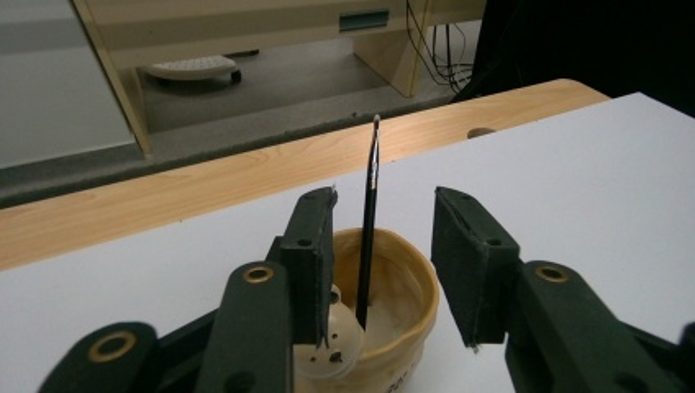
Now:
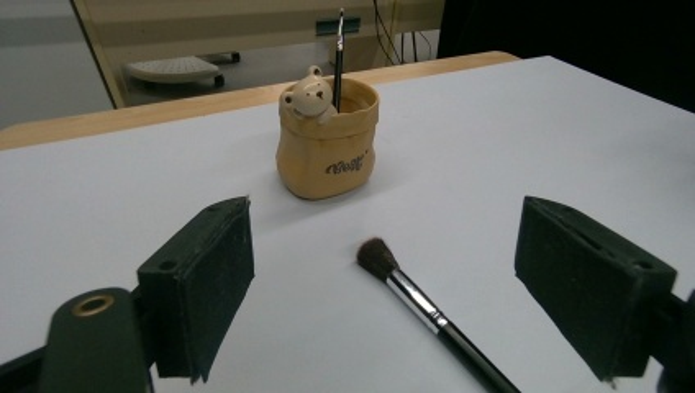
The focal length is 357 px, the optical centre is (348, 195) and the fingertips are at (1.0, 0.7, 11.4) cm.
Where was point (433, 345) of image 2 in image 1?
out of view
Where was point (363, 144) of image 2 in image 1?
[408, 364]
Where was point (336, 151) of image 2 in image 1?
[365, 390]
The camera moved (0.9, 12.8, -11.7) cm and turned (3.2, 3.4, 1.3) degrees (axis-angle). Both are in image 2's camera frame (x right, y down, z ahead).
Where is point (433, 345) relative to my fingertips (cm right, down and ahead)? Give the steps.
In image 1: out of view, so can't triangulate
Depth by eye ≈ 20.7 cm
Right of the camera = (x - centre x) × depth / focal length = (433 - 348) × 20.7 / 357 = 4.9 cm
Down from the camera = (y - centre y) × depth / focal length = (345 - 195) × 20.7 / 357 = 8.7 cm
From the fingertips = (right, down, depth) - fingertips = (4.9, 8.7, 20.7) - (1.0, 0.7, 11.4) = (3.9, 8.0, 9.3) cm
Between the fingers? no
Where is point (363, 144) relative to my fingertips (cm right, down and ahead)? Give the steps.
In image 1: (408, 364)
Lens distortion: small
Without the rotation = (408, 364) rotated by (-3.2, -3.4, -1.3) degrees = (392, 386)
Disparity in y = 386 - 144 = 242 px
Pixels from centre = 386 - 195 = 191 px
Depth = (focal length × move down - pixels from centre × move ahead) / disparity = (357 × 12.8 - 191 × (-11.7)) / 242 = (4569.6 - (-2234.7)) / 242 = 6804.3 / 242 = 28.1 cm
Right of the camera = (x - centre x) × depth / focal length = (363 - 348) × 28.1 / 357 = 1.2 cm
Down from the camera = (y - centre y) × depth / focal length = (144 - 195) × 28.1 / 357 = -4.0 cm
From the fingertips = (right, down, depth) - fingertips = (1.2, -4.0, 28.1) - (1.0, 0.7, 11.4) = (0.2, -4.7, 16.7) cm
Between the fingers? no
